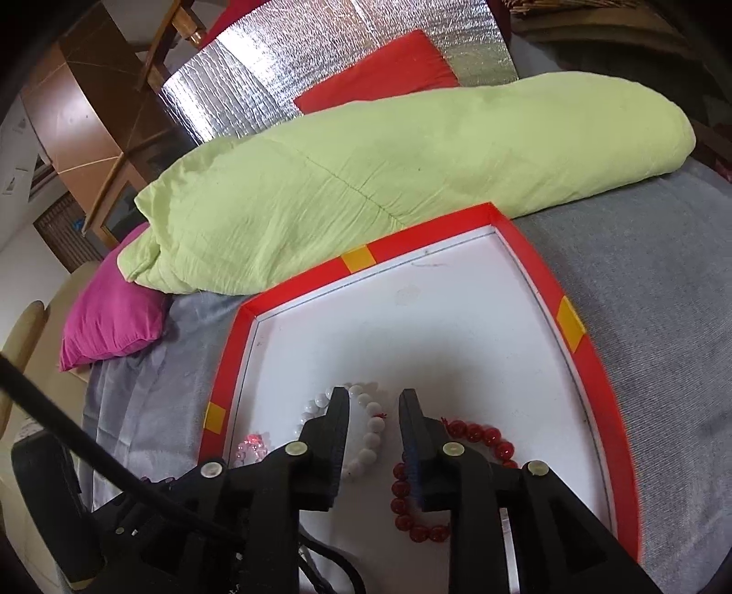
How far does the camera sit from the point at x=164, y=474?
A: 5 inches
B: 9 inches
B

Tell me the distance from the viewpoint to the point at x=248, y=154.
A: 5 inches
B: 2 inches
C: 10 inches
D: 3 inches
C

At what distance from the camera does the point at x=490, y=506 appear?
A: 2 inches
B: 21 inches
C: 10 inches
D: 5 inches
A

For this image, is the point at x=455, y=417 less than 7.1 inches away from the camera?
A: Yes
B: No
A

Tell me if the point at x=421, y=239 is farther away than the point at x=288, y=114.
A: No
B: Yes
A

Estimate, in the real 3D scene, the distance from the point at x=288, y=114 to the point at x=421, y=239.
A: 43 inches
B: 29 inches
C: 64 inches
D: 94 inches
B

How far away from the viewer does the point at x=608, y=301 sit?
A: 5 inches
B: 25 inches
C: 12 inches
A

